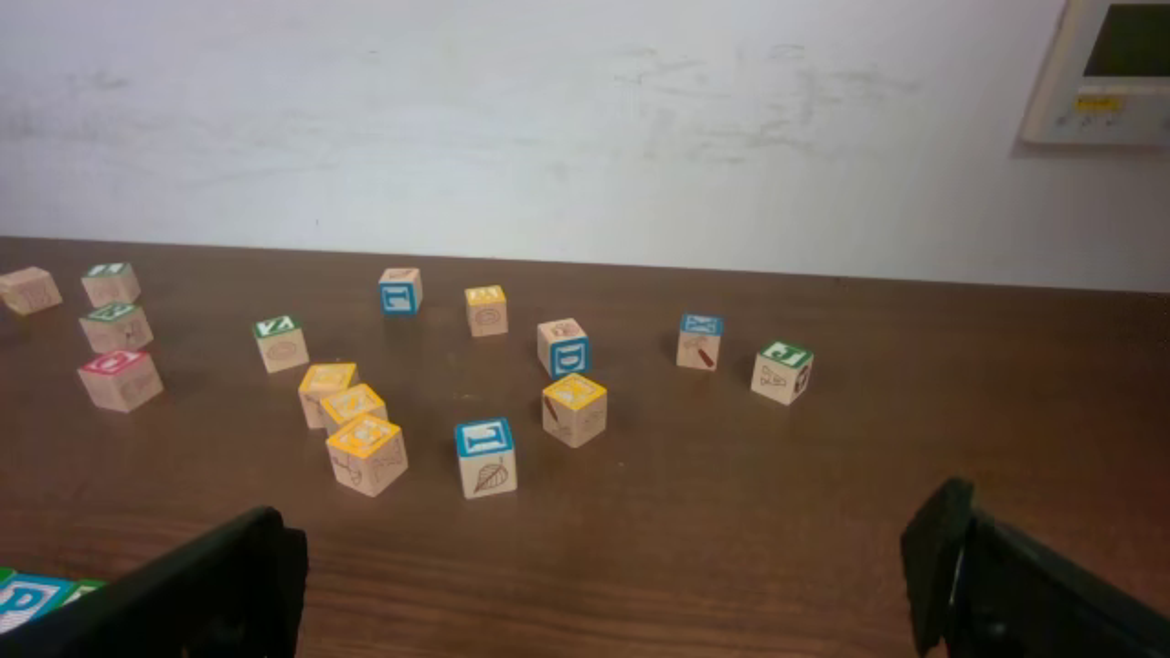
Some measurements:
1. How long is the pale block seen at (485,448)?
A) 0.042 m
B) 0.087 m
A
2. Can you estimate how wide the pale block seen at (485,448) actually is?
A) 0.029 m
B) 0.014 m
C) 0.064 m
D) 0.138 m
A
